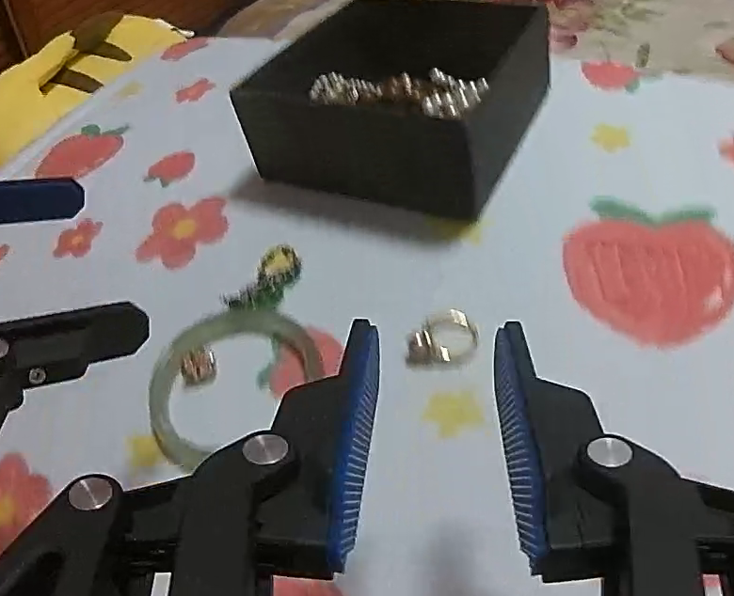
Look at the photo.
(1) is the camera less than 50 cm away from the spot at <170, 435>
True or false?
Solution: True.
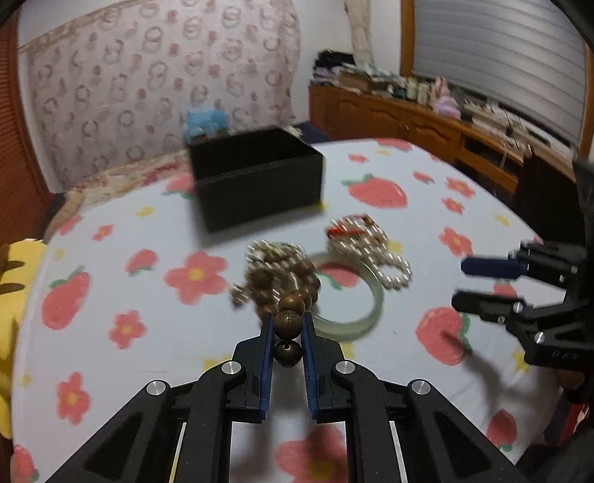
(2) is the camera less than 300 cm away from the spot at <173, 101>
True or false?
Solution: True.
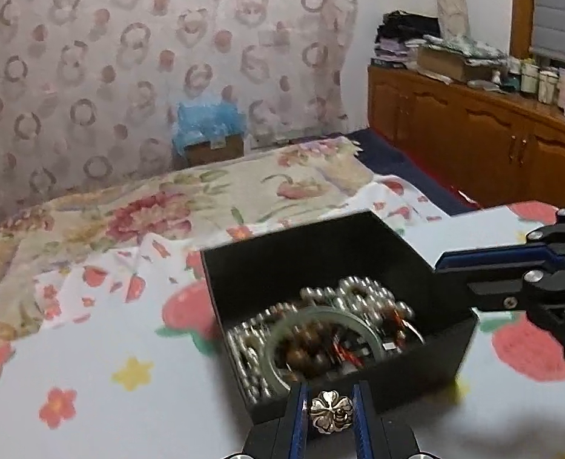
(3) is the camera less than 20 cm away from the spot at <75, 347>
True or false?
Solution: False.
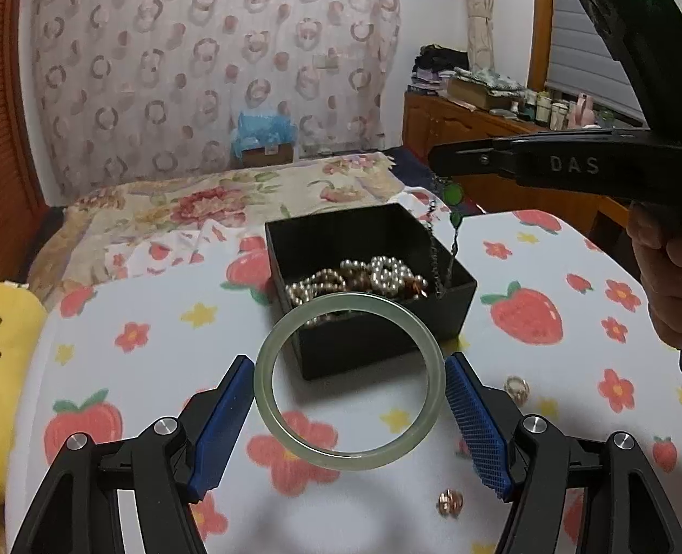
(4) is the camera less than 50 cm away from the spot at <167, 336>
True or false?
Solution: True.
